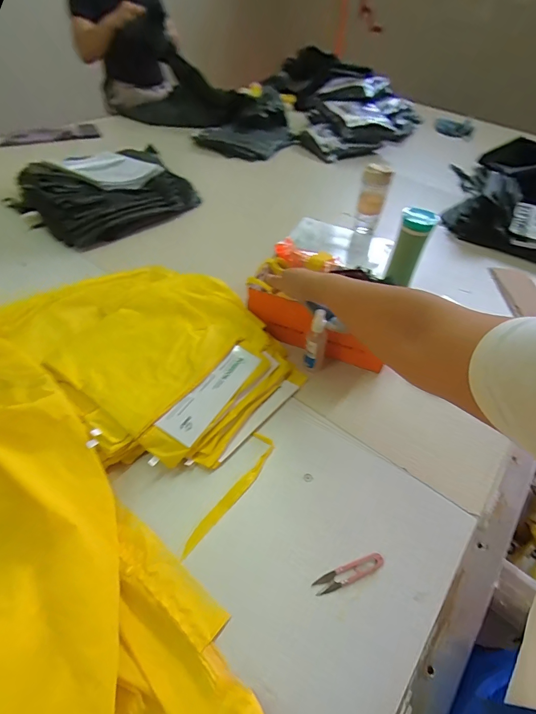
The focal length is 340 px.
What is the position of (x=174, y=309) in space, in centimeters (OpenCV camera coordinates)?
(-18.3, -8.8, 70.8)

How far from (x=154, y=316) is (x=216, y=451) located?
1.006 feet

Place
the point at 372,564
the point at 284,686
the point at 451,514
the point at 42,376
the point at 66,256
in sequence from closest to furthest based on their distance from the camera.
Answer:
1. the point at 284,686
2. the point at 372,564
3. the point at 451,514
4. the point at 42,376
5. the point at 66,256

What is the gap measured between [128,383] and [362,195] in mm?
893

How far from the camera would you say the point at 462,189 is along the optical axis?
1.607 m

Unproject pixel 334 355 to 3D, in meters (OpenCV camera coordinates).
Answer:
(0.143, 0.002, 0.713)

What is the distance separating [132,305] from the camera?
71.1 centimetres

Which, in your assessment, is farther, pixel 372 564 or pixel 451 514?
pixel 451 514

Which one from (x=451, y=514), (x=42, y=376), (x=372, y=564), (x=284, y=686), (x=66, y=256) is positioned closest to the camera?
(x=284, y=686)

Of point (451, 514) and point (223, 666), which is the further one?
point (451, 514)

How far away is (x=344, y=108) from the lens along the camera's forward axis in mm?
1678

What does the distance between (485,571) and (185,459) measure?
47.9cm

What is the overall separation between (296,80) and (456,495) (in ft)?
8.325

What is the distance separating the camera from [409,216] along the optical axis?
0.862 metres

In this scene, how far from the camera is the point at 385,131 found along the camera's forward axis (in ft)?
5.579

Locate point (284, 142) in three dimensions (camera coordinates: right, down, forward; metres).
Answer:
(0.084, -0.937, 1.635)

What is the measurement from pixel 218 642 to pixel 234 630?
0.071 ft

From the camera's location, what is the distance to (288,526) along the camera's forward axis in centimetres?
47.6

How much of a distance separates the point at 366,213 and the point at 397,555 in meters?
0.990

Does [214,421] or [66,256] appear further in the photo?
[66,256]

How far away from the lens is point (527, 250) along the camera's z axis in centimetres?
113.6

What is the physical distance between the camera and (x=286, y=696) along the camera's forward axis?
0.344 m

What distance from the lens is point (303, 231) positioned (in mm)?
1200
